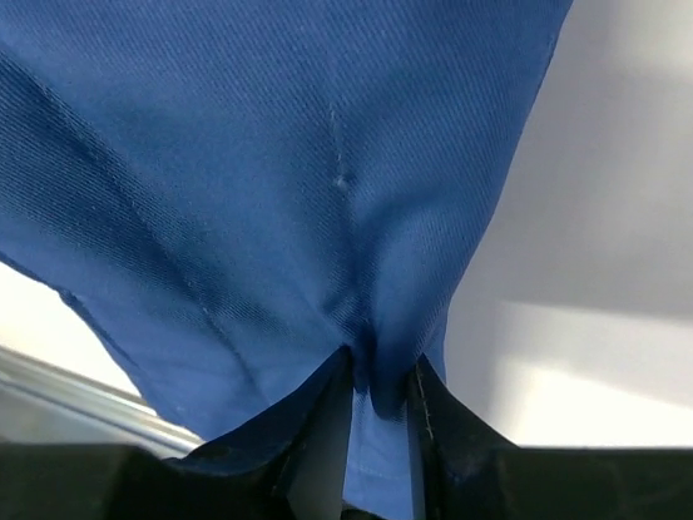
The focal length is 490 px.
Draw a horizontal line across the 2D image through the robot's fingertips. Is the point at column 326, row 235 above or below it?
Above
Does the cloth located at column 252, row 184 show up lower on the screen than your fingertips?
No
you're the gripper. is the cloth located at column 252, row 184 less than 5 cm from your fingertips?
No
